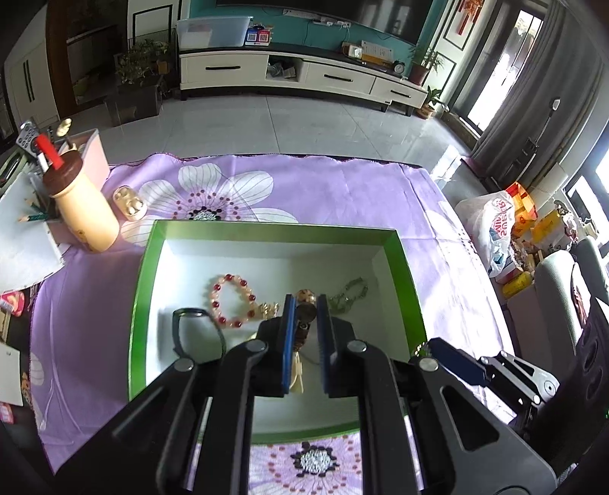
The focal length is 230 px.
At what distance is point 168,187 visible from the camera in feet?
1.071

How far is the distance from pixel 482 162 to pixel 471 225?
4.383ft

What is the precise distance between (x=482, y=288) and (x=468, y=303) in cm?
6.5

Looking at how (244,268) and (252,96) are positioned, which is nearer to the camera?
(244,268)

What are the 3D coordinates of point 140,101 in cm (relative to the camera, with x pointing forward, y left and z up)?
(101.5, 104.9, 89.2)

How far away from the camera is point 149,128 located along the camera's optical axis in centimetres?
108.8

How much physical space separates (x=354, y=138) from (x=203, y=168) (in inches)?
49.80

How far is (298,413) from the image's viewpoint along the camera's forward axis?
0.199 meters

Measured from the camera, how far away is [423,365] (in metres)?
0.065

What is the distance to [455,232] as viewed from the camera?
1.344ft

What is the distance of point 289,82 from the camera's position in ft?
4.613

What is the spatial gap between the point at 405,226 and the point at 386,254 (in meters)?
0.129

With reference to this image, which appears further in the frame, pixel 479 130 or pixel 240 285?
pixel 479 130

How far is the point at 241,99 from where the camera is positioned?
1.421 meters

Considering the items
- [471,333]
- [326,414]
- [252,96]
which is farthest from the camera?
[252,96]

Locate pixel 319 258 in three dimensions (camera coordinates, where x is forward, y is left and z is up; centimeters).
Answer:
(30.3, -1.9, -2.2)

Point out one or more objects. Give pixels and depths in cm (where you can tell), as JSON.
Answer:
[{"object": "black band", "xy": [195, 335]}, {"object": "green box", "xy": [267, 228], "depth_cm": 24.0}, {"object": "plastic bag", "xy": [491, 225], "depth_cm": 81.7}, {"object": "brown wooden bead bracelet", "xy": [305, 300]}, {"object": "pink pen holder", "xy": [91, 152]}, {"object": "tan bottle", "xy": [81, 207]}]

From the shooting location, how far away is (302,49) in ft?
4.253
